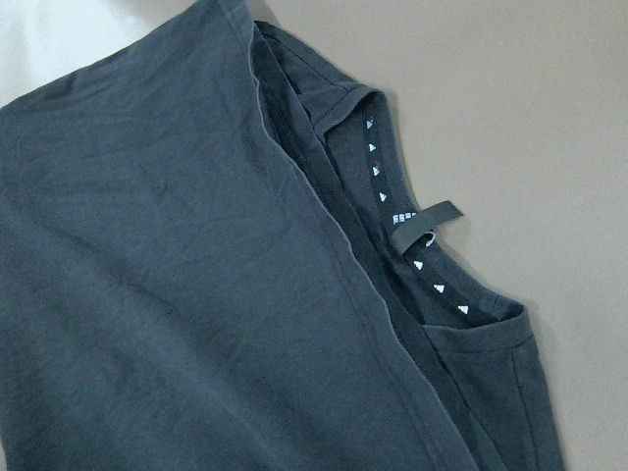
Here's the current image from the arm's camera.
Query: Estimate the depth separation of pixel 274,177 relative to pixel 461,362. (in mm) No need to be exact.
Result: 77 millimeters
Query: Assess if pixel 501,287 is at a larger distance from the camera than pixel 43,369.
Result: No
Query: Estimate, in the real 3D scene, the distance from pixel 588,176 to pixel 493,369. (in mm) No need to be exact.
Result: 135 millimeters
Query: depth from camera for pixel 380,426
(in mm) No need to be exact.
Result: 266 millimeters
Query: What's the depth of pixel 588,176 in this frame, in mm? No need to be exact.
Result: 283 millimeters
